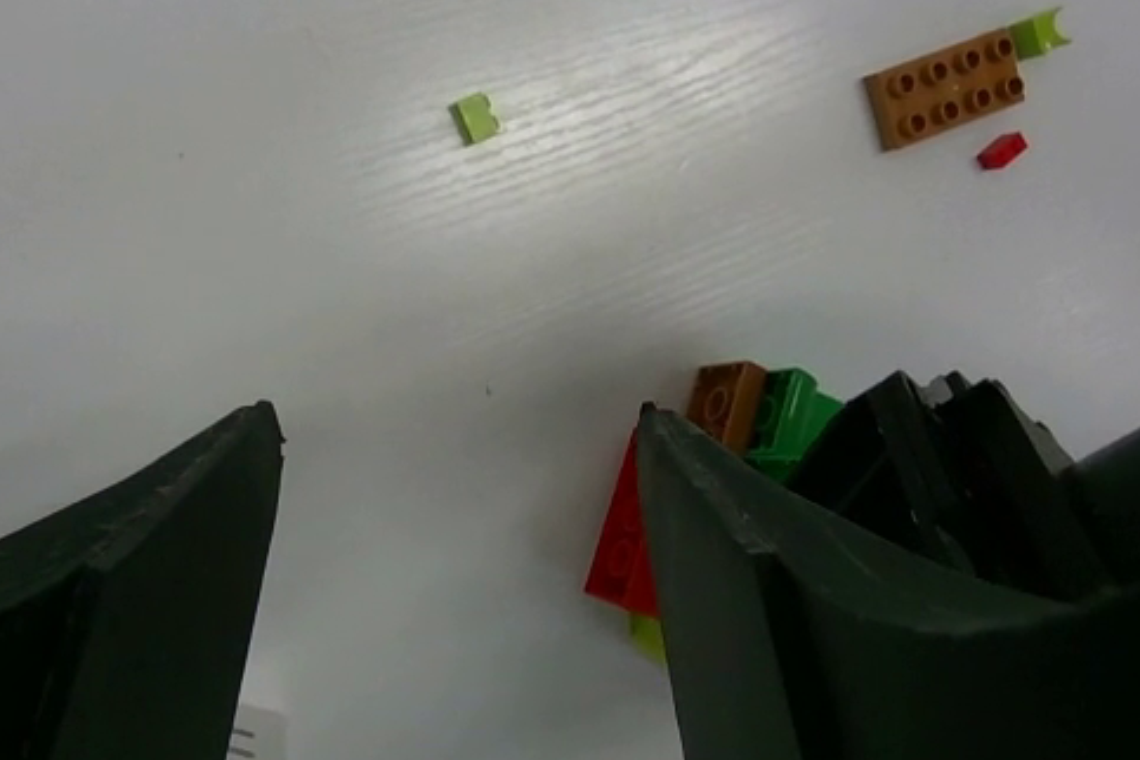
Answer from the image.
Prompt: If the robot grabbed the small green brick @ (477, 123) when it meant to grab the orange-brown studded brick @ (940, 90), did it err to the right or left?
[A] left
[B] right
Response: [A] left

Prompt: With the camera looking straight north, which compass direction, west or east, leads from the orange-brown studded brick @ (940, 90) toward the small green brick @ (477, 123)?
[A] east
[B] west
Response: [B] west

